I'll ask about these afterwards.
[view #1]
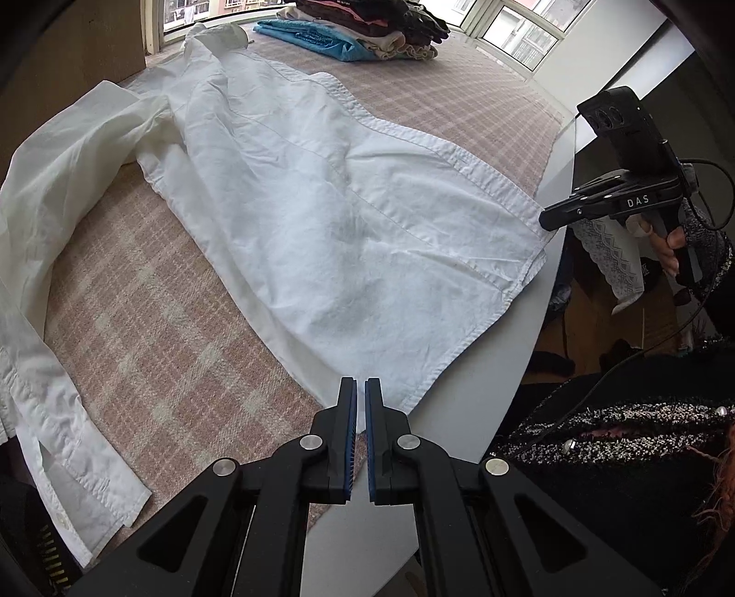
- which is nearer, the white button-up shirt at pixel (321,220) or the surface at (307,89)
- The white button-up shirt at pixel (321,220) is the nearer one.
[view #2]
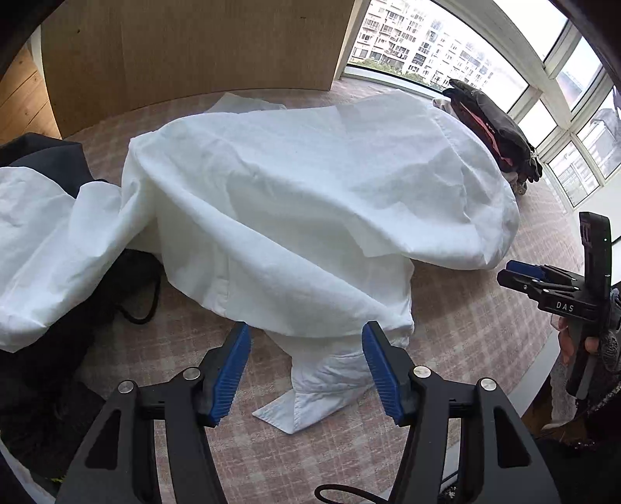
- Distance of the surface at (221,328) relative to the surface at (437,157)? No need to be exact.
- About 24 centimetres apart.
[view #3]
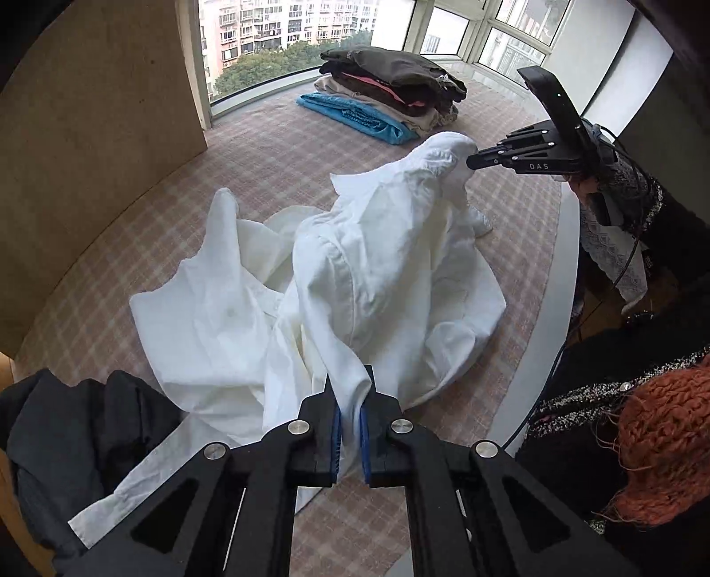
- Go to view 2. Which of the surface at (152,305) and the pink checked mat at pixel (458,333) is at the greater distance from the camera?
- That's the pink checked mat at pixel (458,333).
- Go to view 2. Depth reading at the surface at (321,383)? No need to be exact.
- The camera is 15 centimetres from the surface at (321,383).
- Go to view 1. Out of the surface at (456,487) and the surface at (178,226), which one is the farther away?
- The surface at (178,226), it's more distant.
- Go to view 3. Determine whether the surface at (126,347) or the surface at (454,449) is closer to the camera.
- The surface at (454,449) is in front.
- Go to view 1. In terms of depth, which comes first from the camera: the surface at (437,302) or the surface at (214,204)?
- It's the surface at (214,204).
